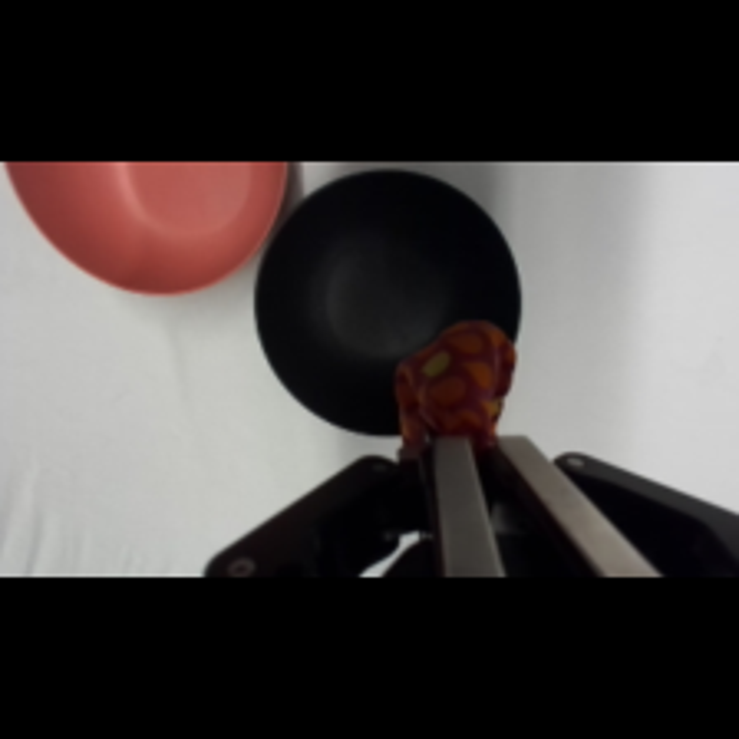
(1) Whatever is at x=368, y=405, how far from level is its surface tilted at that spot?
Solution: 63 degrees
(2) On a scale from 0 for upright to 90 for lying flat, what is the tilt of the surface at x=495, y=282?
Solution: 26 degrees
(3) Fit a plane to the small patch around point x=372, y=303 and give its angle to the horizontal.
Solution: 1 degree
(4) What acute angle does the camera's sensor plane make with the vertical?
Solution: 75 degrees
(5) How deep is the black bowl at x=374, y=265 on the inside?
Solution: 55 mm
